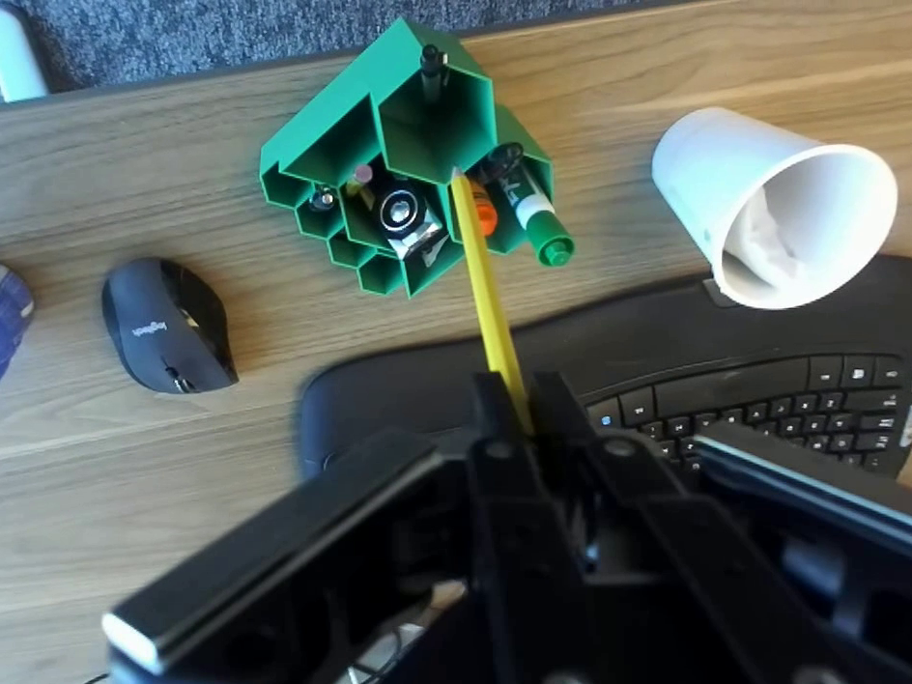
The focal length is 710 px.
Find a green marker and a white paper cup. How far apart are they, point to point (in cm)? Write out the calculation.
Green marker: pixel (552, 242), depth ≈ 32.6 cm
White paper cup: pixel (724, 156), depth ≈ 36.5 cm
Offset in the image plane ≈ 10.9 cm
Depth offset = 36.5 - 32.6 = 3.9 cm
Total distance = √(offset in the image plane² + depth offset²) = √(10.9² + 3.9²) = 11.6 cm
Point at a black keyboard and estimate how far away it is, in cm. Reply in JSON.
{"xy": [676, 360], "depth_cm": 48.6}
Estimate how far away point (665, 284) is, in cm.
47.7
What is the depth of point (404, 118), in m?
0.35
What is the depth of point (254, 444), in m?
0.53
